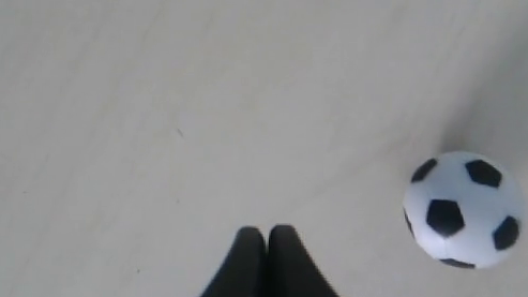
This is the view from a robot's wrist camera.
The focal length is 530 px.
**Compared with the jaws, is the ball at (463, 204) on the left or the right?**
right

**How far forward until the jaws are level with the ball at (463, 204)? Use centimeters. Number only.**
3.2

